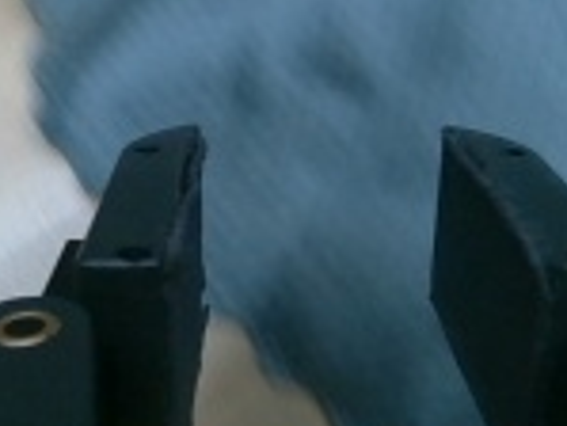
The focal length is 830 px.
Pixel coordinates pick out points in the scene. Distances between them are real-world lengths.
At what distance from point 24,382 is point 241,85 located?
0.09m

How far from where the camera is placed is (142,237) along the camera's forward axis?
7.8 cm

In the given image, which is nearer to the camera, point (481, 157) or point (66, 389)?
point (66, 389)

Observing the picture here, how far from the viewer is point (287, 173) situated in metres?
0.13

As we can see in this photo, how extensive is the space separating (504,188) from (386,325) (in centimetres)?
3.6

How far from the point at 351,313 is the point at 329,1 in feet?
0.20

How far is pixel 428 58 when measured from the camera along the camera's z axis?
0.14 metres

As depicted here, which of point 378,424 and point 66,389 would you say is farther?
point 378,424

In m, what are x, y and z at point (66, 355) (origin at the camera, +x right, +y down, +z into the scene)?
(-0.018, 0.011, 0.067)

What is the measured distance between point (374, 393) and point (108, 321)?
61mm

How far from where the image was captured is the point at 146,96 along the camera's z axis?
0.14 m

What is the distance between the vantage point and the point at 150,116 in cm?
13.6

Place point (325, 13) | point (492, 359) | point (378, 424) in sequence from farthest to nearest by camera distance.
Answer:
point (325, 13), point (378, 424), point (492, 359)

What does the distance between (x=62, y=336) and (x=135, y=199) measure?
0.02 metres

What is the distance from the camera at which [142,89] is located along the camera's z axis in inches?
5.55

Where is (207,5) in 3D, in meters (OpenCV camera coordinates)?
(-0.014, -0.038, 0.149)

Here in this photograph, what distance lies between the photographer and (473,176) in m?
0.09

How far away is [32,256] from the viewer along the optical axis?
13.2 cm

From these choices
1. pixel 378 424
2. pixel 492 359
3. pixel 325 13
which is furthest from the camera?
pixel 325 13

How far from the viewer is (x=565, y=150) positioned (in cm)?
13.1

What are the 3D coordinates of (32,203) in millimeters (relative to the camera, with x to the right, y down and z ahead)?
(-42, -2, 135)

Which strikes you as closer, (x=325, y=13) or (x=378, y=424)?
(x=378, y=424)
